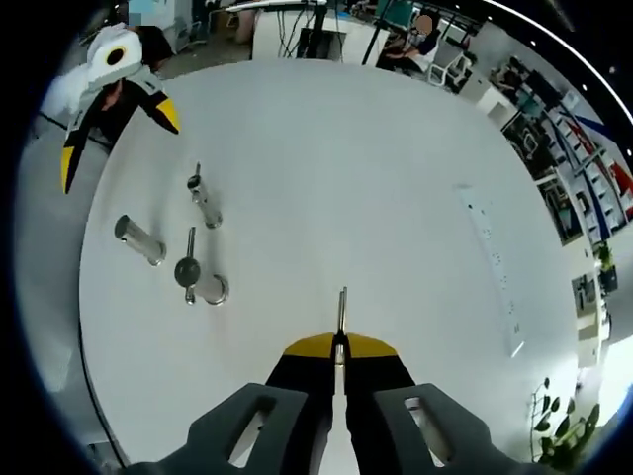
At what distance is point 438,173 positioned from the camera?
28.9 centimetres

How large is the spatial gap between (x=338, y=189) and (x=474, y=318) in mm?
235

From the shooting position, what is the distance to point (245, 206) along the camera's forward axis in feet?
0.653

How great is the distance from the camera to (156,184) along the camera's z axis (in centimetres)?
18.4

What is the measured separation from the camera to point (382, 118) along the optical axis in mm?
315

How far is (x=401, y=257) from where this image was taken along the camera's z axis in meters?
0.216

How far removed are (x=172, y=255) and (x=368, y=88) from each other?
1.514 feet

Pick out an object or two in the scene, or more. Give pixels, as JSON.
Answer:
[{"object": "cotter pin", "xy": [342, 306]}]

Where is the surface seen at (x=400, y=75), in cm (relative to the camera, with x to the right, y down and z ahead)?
(21.3, -50.3, 46.0)

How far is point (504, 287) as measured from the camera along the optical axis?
0.240m

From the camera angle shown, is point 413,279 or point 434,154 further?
point 434,154

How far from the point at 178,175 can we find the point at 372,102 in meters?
0.353

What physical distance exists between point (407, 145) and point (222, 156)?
27.5 centimetres

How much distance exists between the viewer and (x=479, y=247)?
0.830ft

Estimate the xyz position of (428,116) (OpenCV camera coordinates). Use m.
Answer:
(0.223, -0.283, 0.372)

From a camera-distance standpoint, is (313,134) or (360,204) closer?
(360,204)

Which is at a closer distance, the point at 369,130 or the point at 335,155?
the point at 335,155

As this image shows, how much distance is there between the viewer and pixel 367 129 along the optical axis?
0.290m
